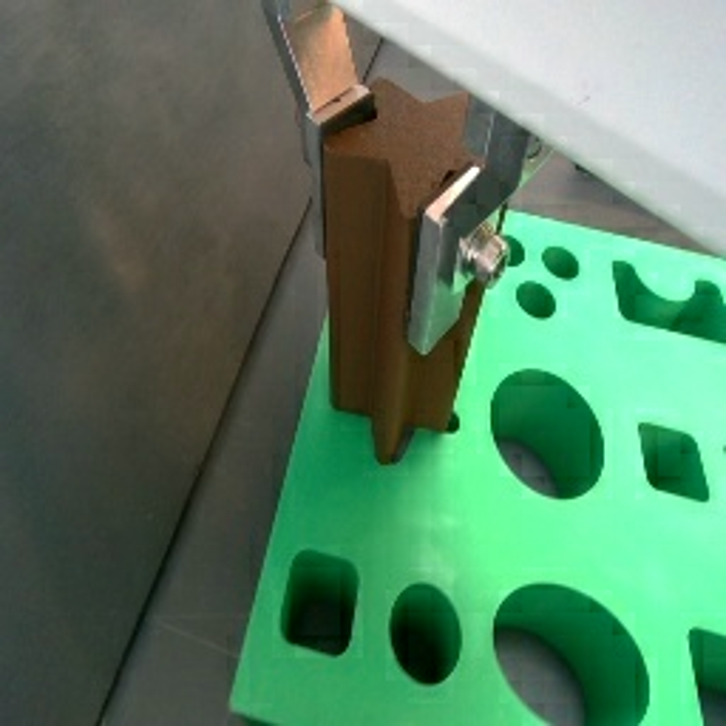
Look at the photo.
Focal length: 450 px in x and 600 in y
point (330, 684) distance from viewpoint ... 0.154 meters
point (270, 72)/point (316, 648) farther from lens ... point (270, 72)
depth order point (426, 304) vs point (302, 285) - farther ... point (302, 285)
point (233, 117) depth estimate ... 0.297 meters
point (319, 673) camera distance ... 0.156 meters
